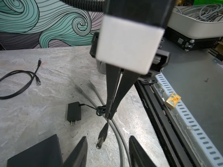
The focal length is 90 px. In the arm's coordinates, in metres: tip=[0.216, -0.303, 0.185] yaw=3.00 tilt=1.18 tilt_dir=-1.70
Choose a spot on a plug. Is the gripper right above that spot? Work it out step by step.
Plug: pixel (101, 138)
Where the gripper would land: (107, 141)
Error right in the picture ≈ -0.005 m
Error up in the picture ≈ 0.002 m
Picture right, in the arm's axes = (cos(yaw), sin(yaw)) = (cos(3.00), sin(3.00)) = (-0.990, 0.141)
Picture up, in the arm's axes = (-sin(yaw), cos(yaw)) = (-0.141, -0.990)
Move = error right · picture right + error up · picture up = -0.005 · (-0.990, 0.141) + 0.002 · (-0.141, -0.990) = (0.005, -0.003) m
Target = tip + move = (0.216, -0.303) + (0.005, -0.003) = (0.221, -0.306) m
Distance to move = √(0.005² + (-0.003)²) = 0.006 m
Lined up (within 0.02 m)? 0.006 < 0.02, so yes
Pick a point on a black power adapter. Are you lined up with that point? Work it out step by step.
Black power adapter: pixel (73, 111)
Where the gripper would land: (107, 141)
Error right in the picture ≈ -0.104 m
Error up in the picture ≈ 0.107 m
Picture right, in the arm's axes = (cos(yaw), sin(yaw)) = (cos(3.00), sin(3.00)) = (-0.990, 0.141)
Picture up, in the arm's axes = (-sin(yaw), cos(yaw)) = (-0.141, -0.990)
Move = error right · picture right + error up · picture up = -0.104 · (-0.990, 0.141) + 0.107 · (-0.141, -0.990) = (0.088, -0.121) m
Target = tip + move = (0.216, -0.303) + (0.088, -0.121) = (0.304, -0.424) m
Distance to move = √(0.088² + (-0.121)²) = 0.150 m
Lined up (within 0.02 m)? 0.150 ≥ 0.02, so no
